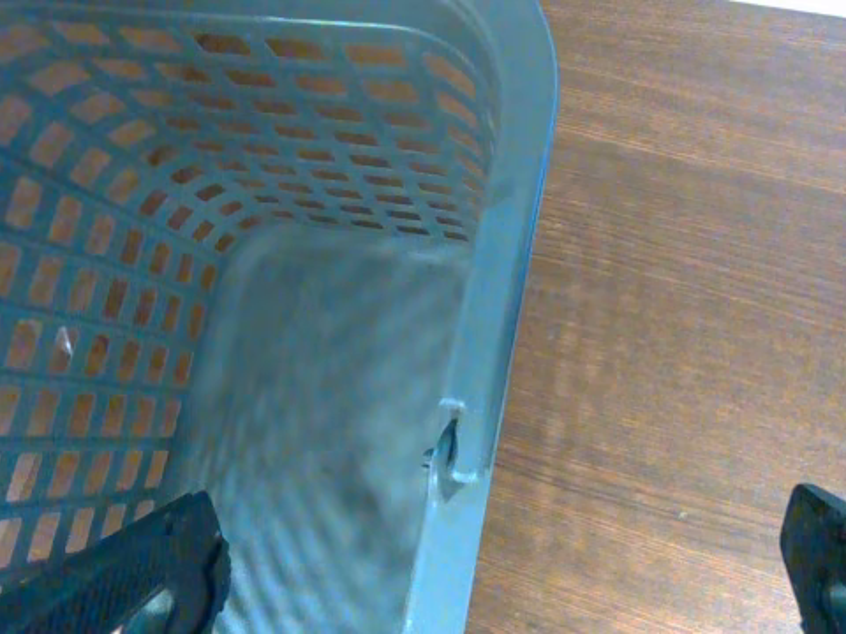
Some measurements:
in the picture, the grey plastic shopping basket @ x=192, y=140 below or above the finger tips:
above
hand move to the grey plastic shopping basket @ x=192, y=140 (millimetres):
182 to the left; 20 up; 270 forward
